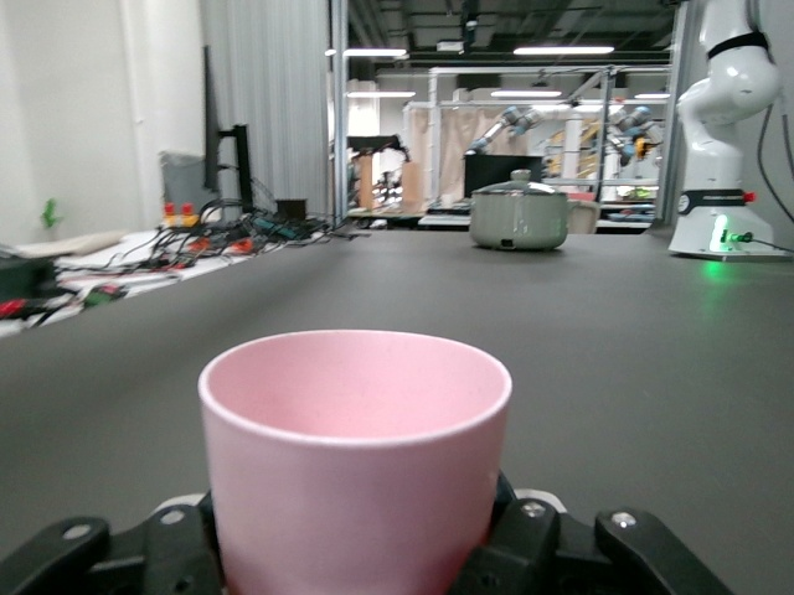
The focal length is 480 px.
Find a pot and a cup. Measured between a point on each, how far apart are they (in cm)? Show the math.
Pot: at (519, 213), depth ≈ 112.8 cm
Cup: at (354, 440), depth ≈ 8.1 cm
Offset across the image ≈ 36.8 cm
Depth offset = 112.8 − 8.1 = 104.7 cm
Total distance = √(offset across the image² + depth offset²) = √(36.8² + 104.7²) = 111.0 cm
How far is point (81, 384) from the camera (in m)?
0.328
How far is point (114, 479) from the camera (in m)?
0.219
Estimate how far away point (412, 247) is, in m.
1.252
